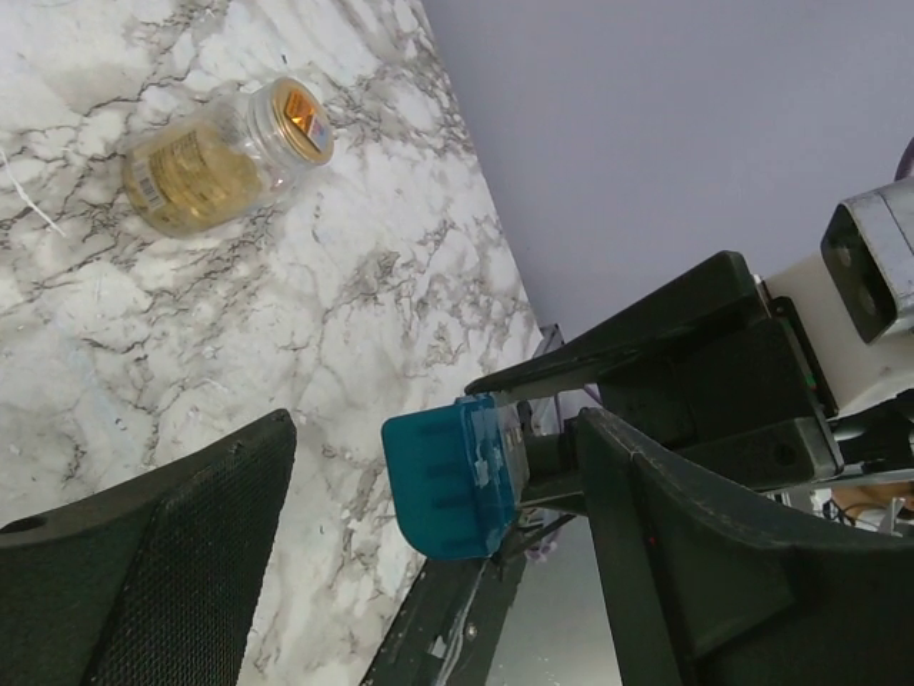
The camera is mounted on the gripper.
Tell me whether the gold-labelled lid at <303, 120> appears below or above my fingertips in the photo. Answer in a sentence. In the photo, the gold-labelled lid at <303, 120> is above the fingertips.
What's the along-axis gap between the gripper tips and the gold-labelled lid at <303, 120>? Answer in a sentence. The along-axis distance from the fingertips to the gold-labelled lid at <303, 120> works out to 15.4 cm.
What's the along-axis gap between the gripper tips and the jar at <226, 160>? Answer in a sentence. The along-axis distance from the fingertips to the jar at <226, 160> works out to 13.9 cm.
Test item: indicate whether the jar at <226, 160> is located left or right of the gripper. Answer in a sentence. Relative to the gripper, the jar at <226, 160> is on the left.
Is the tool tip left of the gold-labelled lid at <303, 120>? No.
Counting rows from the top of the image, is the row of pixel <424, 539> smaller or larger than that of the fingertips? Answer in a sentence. The row number is larger for pixel <424, 539>.
